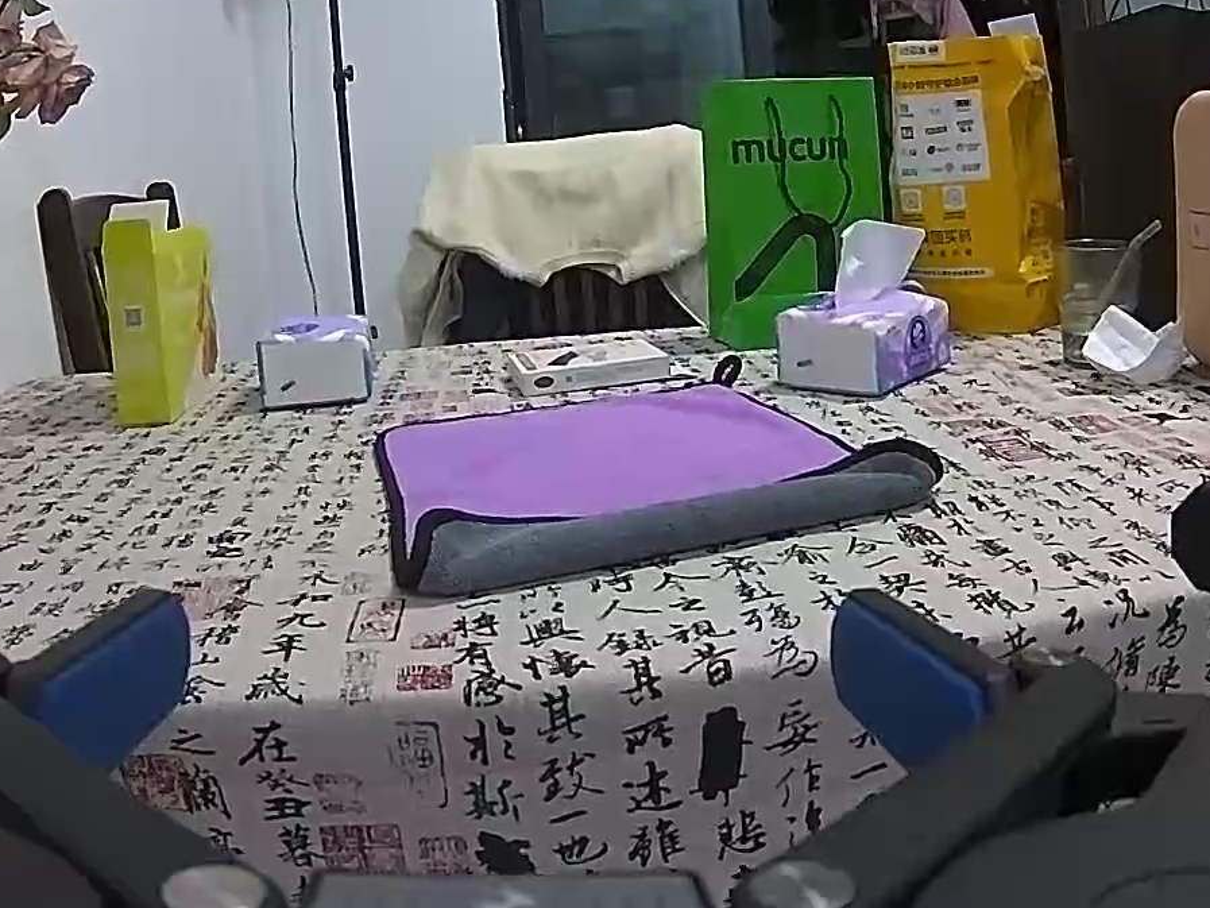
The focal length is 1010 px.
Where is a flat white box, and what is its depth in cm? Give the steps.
Pixel: (587, 366)
Opposite edges: (506, 374), (668, 356)
Size in pixels = √((668 - 506)² + (374 - 356)²) = 163 px
Actual size ≈ 14.5 cm
Depth = focal length · actual size / size in pixels = 1010 · 14.5 / 163 = 89.8 cm
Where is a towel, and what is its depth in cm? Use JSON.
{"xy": [627, 471], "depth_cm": 62.5}
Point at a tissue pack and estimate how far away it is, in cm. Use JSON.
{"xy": [863, 350], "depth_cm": 75.5}
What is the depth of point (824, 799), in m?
0.377
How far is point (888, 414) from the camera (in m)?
0.705
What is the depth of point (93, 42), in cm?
139.8
